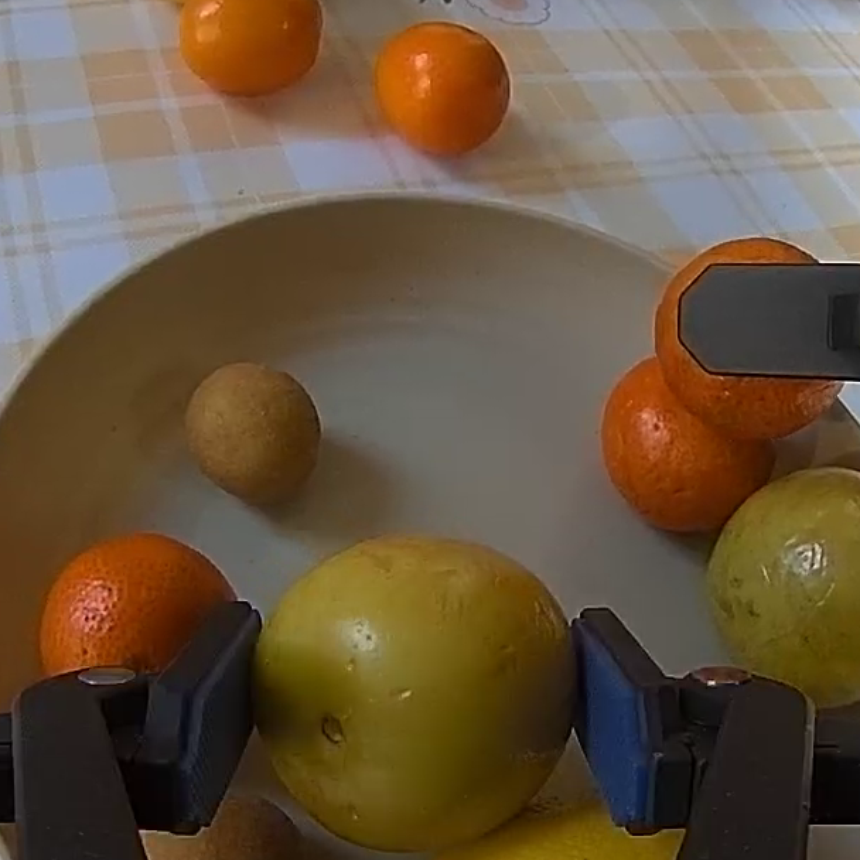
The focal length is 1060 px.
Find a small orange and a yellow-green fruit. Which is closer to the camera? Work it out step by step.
Small orange: at (676, 471), depth ≈ 20.8 cm
Yellow-green fruit: at (416, 682), depth ≈ 12.0 cm
Compare the depths: 12.0 < 20.8
Answer: yellow-green fruit
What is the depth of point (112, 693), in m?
0.10
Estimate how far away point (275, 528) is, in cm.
20.6
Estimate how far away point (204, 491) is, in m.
0.21
